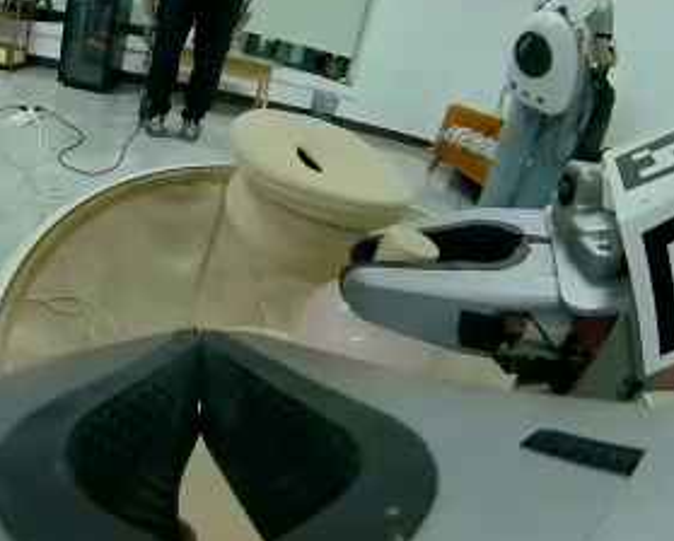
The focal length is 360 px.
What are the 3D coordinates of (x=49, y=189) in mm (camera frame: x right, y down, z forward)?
(-954, -229, 952)

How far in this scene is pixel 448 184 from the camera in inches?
125.94

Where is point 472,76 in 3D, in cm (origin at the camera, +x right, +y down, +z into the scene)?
(148.1, -182.5, 349.1)

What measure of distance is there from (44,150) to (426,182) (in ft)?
9.121

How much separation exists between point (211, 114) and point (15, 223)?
6.550ft

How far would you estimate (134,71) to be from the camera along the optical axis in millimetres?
2427

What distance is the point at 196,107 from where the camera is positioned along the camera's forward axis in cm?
184.9

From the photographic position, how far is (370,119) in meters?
3.485

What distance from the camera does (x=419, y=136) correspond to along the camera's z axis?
12.199ft

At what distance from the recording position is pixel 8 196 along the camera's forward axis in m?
0.815

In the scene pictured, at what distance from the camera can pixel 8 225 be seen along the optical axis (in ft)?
2.453

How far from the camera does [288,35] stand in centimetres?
291.9

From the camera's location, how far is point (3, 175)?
86.5 cm

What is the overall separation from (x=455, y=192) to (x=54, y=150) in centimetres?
291.2

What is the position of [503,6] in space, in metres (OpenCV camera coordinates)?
(1.891, -2.424, 3.173)
